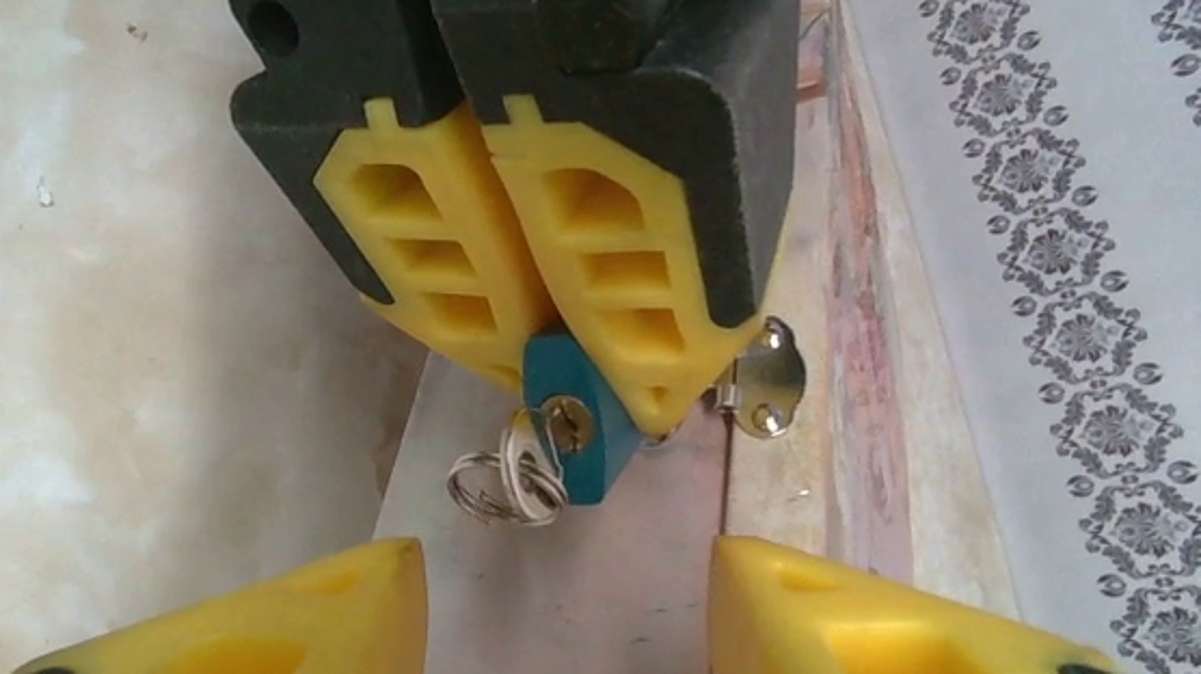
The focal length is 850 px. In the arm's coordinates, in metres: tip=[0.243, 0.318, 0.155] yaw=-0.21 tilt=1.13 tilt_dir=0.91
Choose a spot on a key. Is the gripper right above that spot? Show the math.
Key: at (528, 456)
Spot straight below the gripper: (120, 652)
Gap right in the image ≈ 0.010 m
Gap up in the image ≈ 0.020 m
Image right, in the arm's axes = (cos(yaw), sin(yaw)) = (cos(-0.21), sin(-0.21)) = (0.978, -0.208)
Image up, in the arm's axes = (-sin(yaw), cos(yaw)) = (0.208, 0.978)
Move = gap right × image right + gap up × image up = 0.010 × (0.978, -0.208) + 0.020 × (0.208, 0.978) = (0.014, 0.017) m
New position = tip + move = (0.243, 0.318) + (0.014, 0.017) = (0.257, 0.335) m
Length of the move = √(0.014² + 0.017²) = 0.022 m
Lined up (within 0.02 m)? 0.022 ≥ 0.02, so no
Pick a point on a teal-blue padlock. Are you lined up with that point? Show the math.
Teal-blue padlock: at (577, 420)
Spot straight below the gripper: (120, 652)
Gap right in the image ≈ 0.011 m
Gap up in the image ≈ 0.023 m
Image right, in the arm's axes = (cos(yaw), sin(yaw)) = (cos(-0.21), sin(-0.21)) = (0.978, -0.208)
Image up, in the arm's axes = (-sin(yaw), cos(yaw)) = (0.208, 0.978)
Move = gap right × image right + gap up × image up = 0.011 × (0.978, -0.208) + 0.023 × (0.208, 0.978) = (0.016, 0.020) m
New position = tip + move = (0.243, 0.318) + (0.016, 0.020) = (0.259, 0.338) m
Length of the move = √(0.016² + 0.020²) = 0.026 m
Lined up (within 0.02 m)? 0.026 ≥ 0.02, so no
